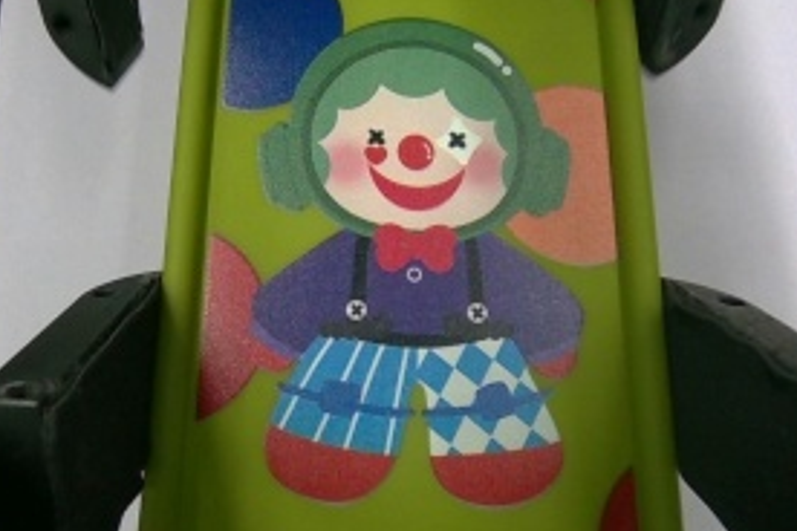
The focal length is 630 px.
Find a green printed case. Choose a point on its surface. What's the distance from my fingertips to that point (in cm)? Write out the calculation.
Where the fingertips would meet: pixel (393, 299), depth: about 11.2 cm
Green printed case: pixel (414, 428), depth: about 7.7 cm
Forward = object depth - fingertip depth = 7.7 - 11.2 = -3.5 cm
Right of the fingertips: about 0.0 cm
Down from the fingertips: about 1.4 cm
Total distance = sqrt(forward^2 + right^2 + down^2) = sqrt((-3.5)^2 + 0.0^2 + 1.4^2) = 3.8 cm
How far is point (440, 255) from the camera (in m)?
0.083
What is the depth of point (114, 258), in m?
0.185
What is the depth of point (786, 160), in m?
0.200
